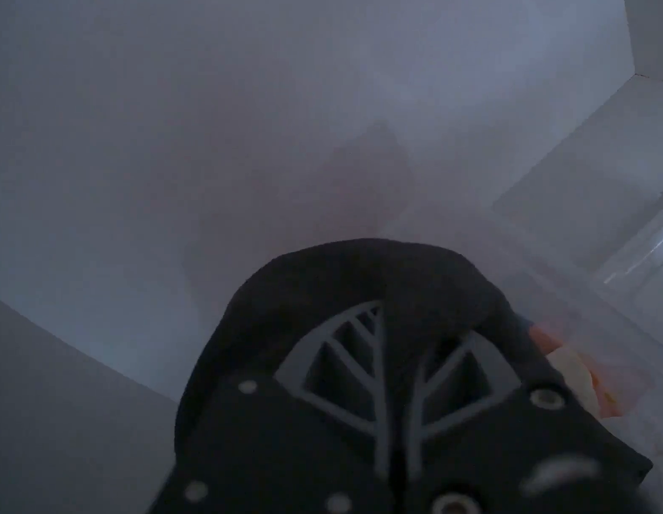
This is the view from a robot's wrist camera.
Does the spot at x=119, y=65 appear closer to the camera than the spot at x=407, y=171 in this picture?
yes
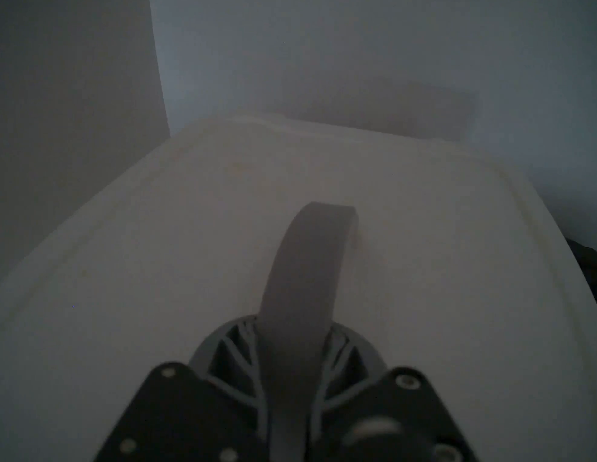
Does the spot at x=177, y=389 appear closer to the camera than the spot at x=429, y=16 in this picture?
yes
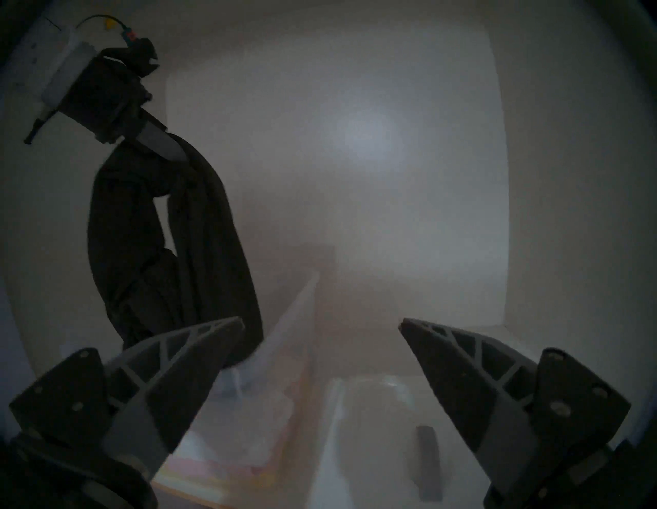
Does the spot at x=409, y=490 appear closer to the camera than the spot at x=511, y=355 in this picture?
no
